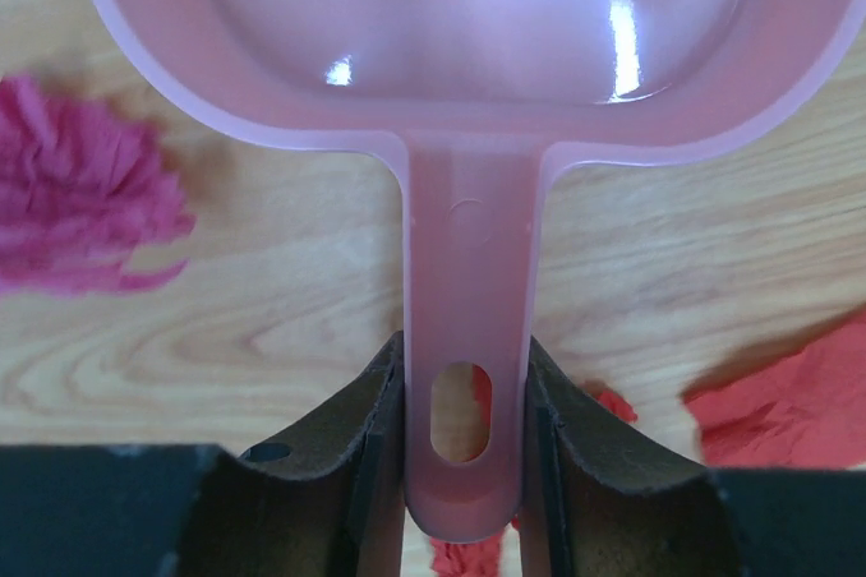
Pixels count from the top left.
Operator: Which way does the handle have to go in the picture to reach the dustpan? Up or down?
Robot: up
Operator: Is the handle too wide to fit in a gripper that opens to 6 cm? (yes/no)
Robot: No
